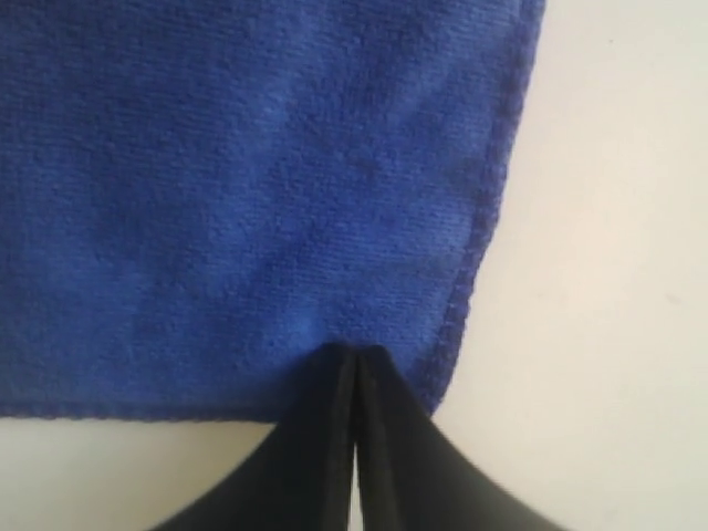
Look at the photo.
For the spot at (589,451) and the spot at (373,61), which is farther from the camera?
the spot at (589,451)
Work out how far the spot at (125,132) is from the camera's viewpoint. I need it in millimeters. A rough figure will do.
98 mm
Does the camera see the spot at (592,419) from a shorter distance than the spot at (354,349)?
no
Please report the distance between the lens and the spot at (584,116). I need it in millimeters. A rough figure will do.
123 mm
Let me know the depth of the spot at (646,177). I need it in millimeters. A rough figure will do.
132 mm
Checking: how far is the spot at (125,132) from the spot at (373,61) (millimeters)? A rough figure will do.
47 mm
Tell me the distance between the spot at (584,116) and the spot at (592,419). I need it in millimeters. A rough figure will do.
84 mm
